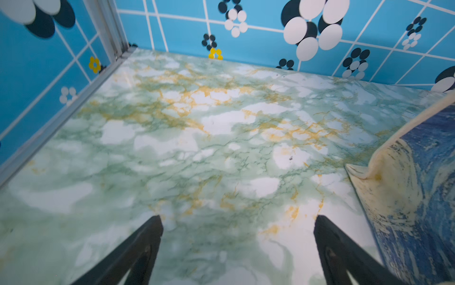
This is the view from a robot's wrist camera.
To reach the bag at x=418, y=184, the hand has to go right.
Ignoring sideways offset, the bag at x=418, y=184 is ahead of the fingertips along the gripper's pointing direction by 6.1 centimeters.
